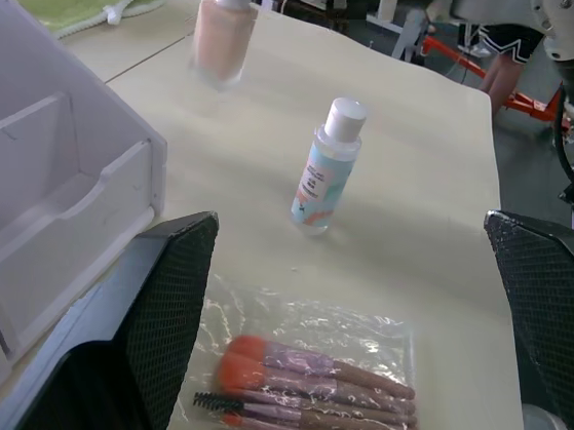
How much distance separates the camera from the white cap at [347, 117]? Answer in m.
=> I'd estimate 0.246 metres.
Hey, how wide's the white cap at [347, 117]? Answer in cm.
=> That'd be about 2.2 centimetres.
